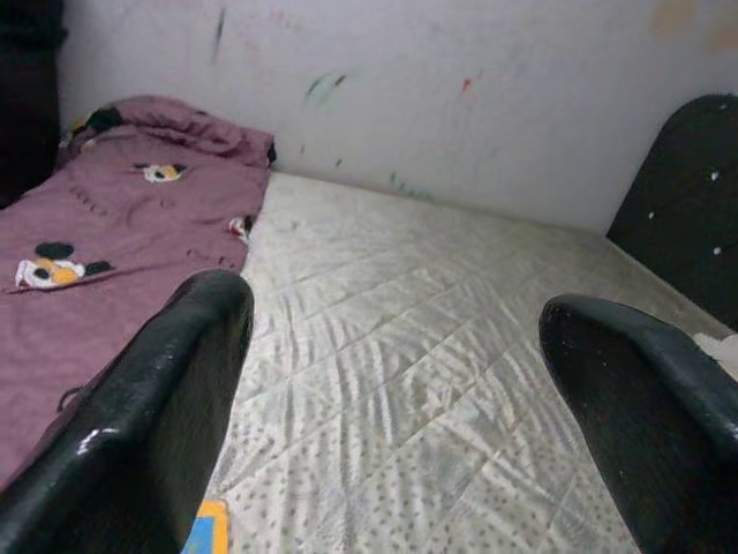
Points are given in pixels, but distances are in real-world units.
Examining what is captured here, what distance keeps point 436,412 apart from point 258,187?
800 millimetres

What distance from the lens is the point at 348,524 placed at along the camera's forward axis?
50.6cm

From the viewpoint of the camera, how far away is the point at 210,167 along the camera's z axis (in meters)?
1.24

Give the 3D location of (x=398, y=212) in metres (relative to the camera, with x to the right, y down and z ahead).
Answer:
(0.081, -0.194, 1.419)

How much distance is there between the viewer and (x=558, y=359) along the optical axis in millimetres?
97

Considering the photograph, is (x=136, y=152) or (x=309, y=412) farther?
(x=136, y=152)

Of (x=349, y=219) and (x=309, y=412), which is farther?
(x=349, y=219)

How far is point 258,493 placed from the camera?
511 mm

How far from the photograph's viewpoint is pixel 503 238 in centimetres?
145.6

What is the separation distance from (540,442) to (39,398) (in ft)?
2.15

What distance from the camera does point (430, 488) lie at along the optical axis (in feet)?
1.88

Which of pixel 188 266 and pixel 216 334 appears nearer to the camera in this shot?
pixel 216 334

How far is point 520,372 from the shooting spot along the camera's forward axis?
83.6 centimetres

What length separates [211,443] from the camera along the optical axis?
8.2 centimetres

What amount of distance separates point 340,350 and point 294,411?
0.16 metres

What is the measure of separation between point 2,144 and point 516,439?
125.7cm

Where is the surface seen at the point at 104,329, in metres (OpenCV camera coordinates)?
(-0.372, 0.073, 0.645)

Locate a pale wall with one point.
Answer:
[461, 94]
